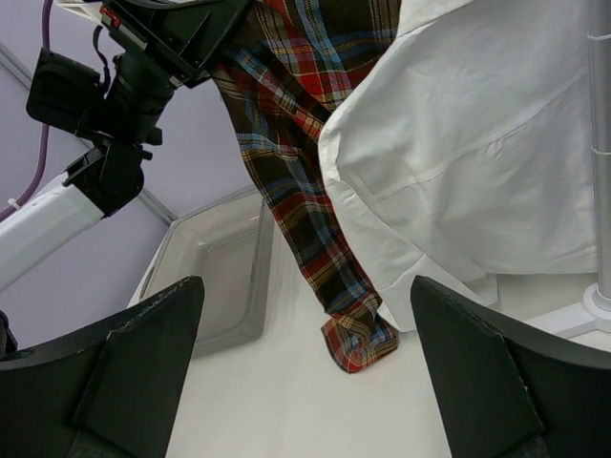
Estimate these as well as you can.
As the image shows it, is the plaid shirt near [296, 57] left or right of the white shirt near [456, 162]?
left
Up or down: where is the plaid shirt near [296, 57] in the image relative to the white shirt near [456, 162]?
up
